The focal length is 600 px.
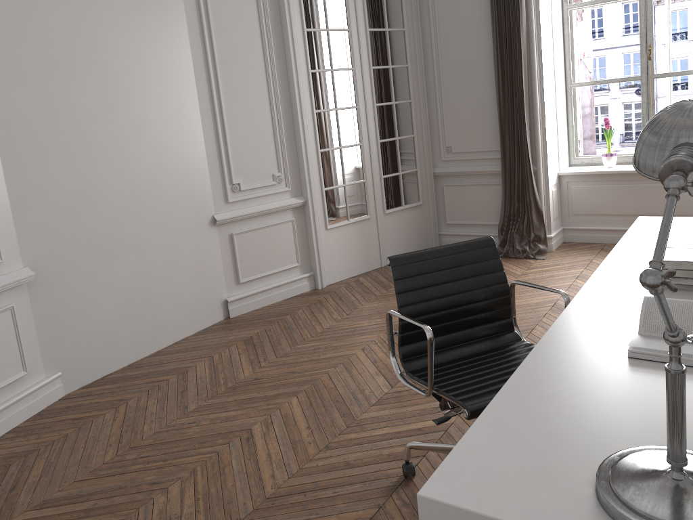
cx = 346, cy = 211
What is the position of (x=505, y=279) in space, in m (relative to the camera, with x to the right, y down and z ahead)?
(0.64, 0.27, 2.41)

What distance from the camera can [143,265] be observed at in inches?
159

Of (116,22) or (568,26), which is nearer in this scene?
(116,22)

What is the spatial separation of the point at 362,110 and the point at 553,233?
212 centimetres

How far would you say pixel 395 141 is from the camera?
5669 mm

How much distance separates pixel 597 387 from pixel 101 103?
3.34 m

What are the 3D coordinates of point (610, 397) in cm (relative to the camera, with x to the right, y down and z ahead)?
(63, 45, 144)

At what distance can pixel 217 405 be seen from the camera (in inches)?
128

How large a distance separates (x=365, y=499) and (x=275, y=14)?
146 inches

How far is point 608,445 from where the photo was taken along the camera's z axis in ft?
4.09

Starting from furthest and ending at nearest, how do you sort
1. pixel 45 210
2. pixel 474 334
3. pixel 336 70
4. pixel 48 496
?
pixel 336 70
pixel 45 210
pixel 48 496
pixel 474 334

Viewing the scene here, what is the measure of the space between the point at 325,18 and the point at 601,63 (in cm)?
485

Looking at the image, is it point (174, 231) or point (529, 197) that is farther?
point (529, 197)

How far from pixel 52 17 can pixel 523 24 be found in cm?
371

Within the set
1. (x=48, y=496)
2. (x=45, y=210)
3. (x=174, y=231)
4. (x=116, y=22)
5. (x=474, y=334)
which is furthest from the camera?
(x=174, y=231)

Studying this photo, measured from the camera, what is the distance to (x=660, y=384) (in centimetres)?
147

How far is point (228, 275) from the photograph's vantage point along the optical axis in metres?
4.66

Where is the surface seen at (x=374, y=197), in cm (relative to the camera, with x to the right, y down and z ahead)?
(26, -13, 554)

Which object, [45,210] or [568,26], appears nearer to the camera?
[45,210]

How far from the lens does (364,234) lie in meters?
5.48

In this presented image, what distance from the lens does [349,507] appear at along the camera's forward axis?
229 cm

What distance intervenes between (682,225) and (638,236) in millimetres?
310

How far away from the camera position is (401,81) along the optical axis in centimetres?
567
